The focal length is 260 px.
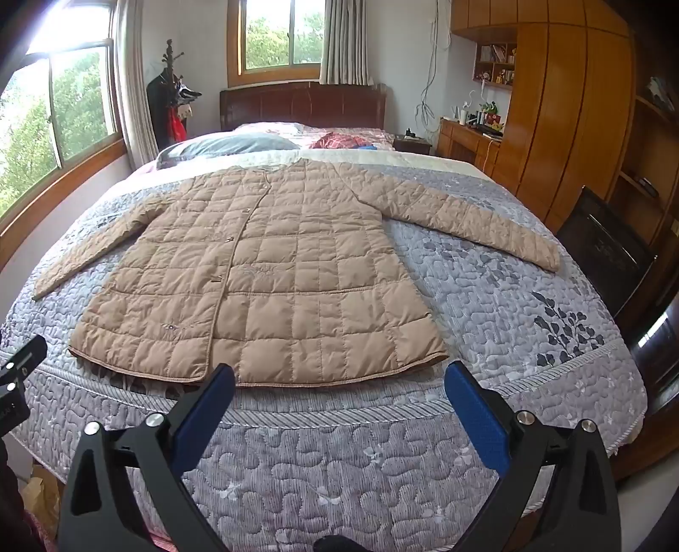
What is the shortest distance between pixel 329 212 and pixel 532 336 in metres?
0.379

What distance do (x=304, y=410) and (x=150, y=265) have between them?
317mm

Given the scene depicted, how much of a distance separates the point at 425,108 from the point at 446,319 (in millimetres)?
3075

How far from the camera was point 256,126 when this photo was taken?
213.7cm

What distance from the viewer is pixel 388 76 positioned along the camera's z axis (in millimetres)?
2094

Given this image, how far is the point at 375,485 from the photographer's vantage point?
0.177 m

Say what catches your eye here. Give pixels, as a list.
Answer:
- wooden wardrobe (565, 119)
- dark chair (603, 251)

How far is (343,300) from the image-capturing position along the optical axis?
0.302 metres

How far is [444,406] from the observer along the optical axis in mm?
229

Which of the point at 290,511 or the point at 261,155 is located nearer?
the point at 290,511

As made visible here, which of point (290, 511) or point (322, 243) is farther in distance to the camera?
point (322, 243)

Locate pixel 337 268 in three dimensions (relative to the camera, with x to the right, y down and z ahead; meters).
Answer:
(-0.003, -0.028, 0.336)

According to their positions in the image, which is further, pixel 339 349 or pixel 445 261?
pixel 445 261

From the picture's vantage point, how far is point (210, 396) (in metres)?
0.085

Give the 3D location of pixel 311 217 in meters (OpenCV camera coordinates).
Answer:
(-0.047, -0.121, 0.423)

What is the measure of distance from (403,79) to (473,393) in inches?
125.33

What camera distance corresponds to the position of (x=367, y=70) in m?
1.985

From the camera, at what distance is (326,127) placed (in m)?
2.409
